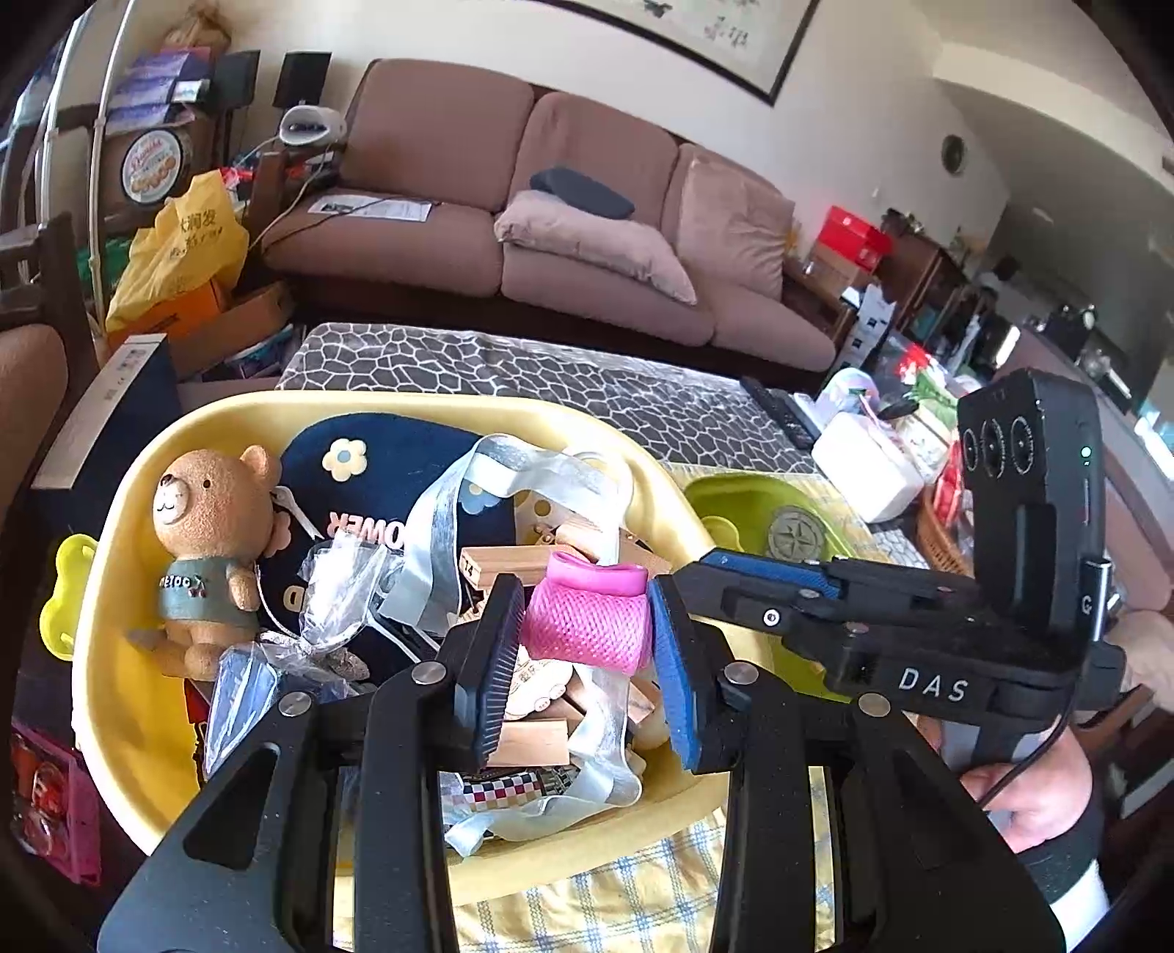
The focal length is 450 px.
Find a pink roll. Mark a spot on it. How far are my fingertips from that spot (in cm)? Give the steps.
Where the fingertips would meet: pixel (582, 591), depth ≈ 13.1 cm
Pink roll: pixel (588, 613), depth ≈ 11.2 cm
Ahead = object depth − fingertip depth = 11.2 − 13.1 = -1.9 cm
Right of the fingertips ≈ 0.2 cm
Down from the fingertips ≈ 0.1 cm
Total distance = √(ahead² + right² + down²) = √((-1.9)² + 0.2² + 0.1²) = 1.9 cm
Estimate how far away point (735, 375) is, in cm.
138.3
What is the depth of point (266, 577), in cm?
14.5
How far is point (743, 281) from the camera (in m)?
1.584
